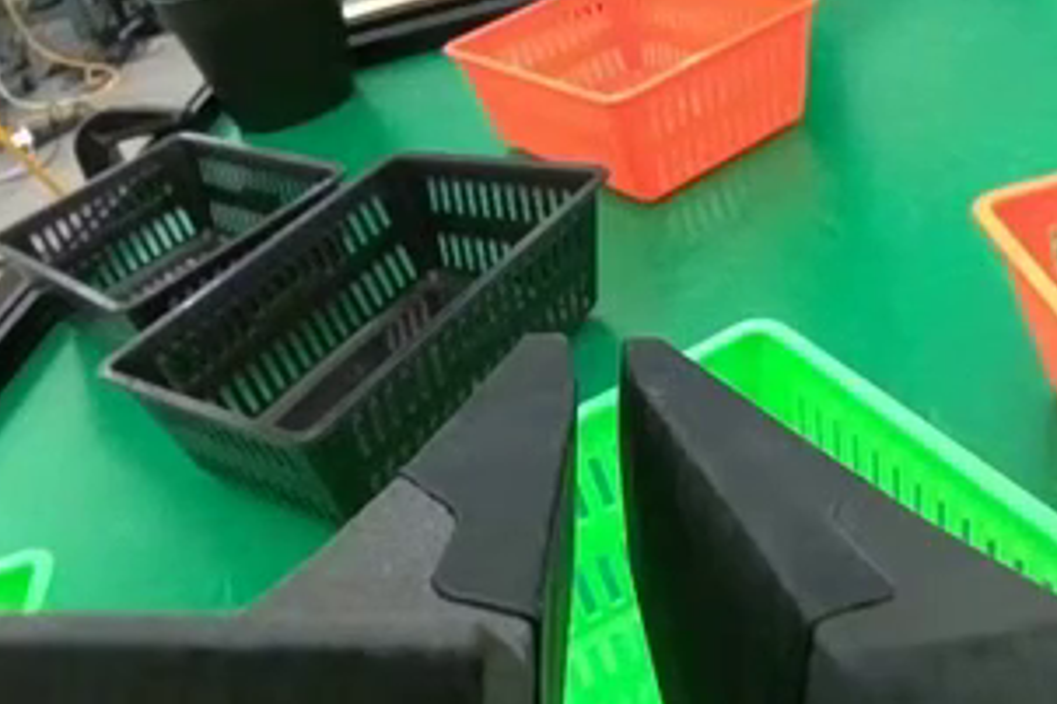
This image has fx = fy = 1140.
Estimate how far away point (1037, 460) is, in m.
0.306
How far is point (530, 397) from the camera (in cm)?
9.0
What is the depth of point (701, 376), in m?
0.096
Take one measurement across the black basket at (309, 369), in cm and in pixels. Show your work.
Real size ≈ 17.1 cm
Edge pixels: (200, 458), (591, 168)
Size in pixels = √((591 − 200)² + (458 − 168)²) = 487 px
